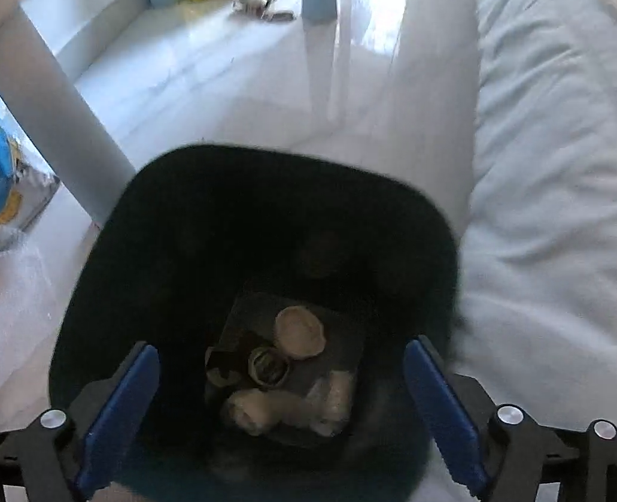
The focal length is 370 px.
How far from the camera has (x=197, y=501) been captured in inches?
6.70

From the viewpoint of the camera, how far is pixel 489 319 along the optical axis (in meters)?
0.173

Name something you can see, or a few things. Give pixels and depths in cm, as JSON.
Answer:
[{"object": "dark teal trash bin", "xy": [162, 257], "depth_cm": 28.0}]

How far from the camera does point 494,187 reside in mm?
251

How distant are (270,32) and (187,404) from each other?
746mm

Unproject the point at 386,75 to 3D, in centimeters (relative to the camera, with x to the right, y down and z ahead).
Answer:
(15.9, -34.4, 65.7)

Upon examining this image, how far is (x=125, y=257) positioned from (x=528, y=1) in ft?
1.347

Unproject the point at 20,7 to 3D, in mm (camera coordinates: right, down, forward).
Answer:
(-169, -146, 130)

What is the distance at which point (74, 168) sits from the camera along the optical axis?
25.4cm

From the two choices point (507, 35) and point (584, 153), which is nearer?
point (584, 153)

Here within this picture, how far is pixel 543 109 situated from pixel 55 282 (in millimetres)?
642

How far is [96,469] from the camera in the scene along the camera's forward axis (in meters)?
0.059

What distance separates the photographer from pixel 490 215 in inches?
9.71

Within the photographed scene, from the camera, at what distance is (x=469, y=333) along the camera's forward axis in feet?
0.604

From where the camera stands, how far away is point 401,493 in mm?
160

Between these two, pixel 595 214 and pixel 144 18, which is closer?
pixel 595 214

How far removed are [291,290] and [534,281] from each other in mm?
330

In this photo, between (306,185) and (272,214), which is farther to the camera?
(272,214)
